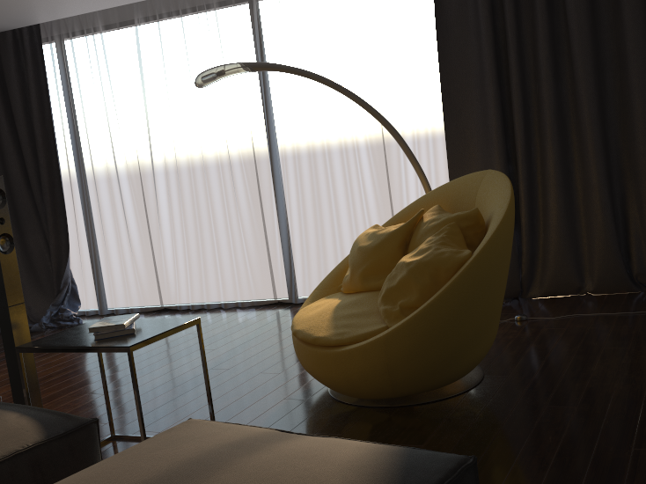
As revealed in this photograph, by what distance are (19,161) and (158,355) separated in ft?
9.04

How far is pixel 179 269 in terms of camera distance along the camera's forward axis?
21.9ft

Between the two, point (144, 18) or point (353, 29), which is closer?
point (353, 29)

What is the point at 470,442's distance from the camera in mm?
3024

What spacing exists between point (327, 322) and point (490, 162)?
6.99 feet

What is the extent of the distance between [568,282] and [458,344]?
2329mm

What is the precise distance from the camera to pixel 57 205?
692cm

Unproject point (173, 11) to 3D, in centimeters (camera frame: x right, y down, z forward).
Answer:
(-121, -188, 636)

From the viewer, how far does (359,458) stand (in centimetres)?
197

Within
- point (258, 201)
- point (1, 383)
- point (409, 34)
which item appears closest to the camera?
point (1, 383)

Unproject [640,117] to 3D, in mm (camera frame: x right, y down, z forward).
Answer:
(2018, -792, 4833)

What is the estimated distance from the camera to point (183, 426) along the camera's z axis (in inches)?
97.2

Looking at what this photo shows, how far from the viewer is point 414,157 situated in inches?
186

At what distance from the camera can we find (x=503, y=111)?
5.24 metres

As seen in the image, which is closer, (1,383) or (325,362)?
(325,362)

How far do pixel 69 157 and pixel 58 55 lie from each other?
89cm

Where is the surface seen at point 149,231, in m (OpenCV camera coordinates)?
(-1.49, -0.09, 6.74)

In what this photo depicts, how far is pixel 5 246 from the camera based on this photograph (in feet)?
11.6

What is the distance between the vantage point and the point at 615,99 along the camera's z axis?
500cm

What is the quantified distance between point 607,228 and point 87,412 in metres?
3.40

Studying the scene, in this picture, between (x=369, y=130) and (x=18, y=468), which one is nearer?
(x=18, y=468)

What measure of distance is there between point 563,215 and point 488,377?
1.80 meters

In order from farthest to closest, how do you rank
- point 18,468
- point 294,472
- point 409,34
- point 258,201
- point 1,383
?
1. point 258,201
2. point 409,34
3. point 1,383
4. point 18,468
5. point 294,472
